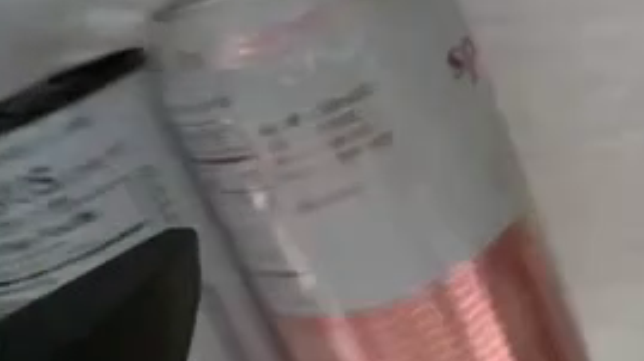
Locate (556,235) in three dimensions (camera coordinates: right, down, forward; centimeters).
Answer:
(6.6, 1.5, 21.8)

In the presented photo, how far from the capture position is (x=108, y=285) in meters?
0.09

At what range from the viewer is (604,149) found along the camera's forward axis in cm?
20.7

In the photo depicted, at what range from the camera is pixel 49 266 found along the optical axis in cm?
14.2

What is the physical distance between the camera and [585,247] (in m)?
0.22

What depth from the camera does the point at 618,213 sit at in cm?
21.5

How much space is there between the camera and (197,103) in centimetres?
13.2

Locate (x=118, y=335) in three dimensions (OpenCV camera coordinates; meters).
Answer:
(-0.021, 0.016, 0.082)

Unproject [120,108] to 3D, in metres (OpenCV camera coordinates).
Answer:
(-0.036, -0.013, 0.141)

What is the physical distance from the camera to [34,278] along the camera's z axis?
0.466ft

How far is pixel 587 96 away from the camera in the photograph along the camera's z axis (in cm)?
20.2

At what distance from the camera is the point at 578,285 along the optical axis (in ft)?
0.73
